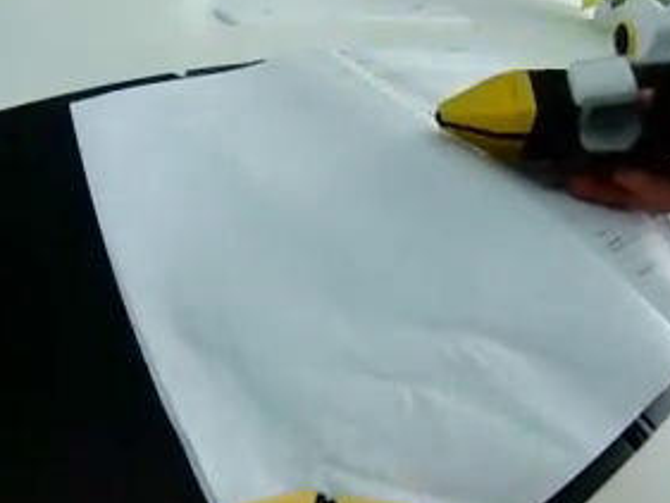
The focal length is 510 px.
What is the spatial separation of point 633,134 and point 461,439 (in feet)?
0.572

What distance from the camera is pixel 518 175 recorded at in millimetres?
251

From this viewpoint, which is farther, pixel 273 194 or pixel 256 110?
pixel 256 110

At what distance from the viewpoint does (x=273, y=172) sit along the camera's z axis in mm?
229

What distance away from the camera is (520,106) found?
22.6 cm

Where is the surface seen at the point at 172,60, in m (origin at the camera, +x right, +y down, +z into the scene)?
(-0.115, -0.137, 0.328)

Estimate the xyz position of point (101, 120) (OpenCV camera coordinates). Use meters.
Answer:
(-0.130, -0.074, 0.253)

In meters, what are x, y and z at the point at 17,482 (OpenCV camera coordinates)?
(-0.088, 0.063, 0.108)

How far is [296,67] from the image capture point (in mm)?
323

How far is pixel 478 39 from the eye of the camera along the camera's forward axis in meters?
0.483

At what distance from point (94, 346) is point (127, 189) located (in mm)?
86

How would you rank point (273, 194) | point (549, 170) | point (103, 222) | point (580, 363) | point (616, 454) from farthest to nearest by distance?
point (549, 170) > point (273, 194) > point (103, 222) > point (580, 363) > point (616, 454)

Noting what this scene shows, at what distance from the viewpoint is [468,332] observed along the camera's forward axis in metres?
0.170

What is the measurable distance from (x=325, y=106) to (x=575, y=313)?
0.180 meters

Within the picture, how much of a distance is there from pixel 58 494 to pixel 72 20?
444 millimetres

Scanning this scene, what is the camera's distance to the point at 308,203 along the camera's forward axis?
21.4 centimetres

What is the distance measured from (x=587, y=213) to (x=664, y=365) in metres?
0.093

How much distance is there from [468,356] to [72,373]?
5.08 inches

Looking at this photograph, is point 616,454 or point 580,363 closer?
point 616,454

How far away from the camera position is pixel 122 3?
446 millimetres

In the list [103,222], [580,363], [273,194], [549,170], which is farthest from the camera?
[549,170]

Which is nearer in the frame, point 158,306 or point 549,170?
point 158,306

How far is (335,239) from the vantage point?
19.9cm
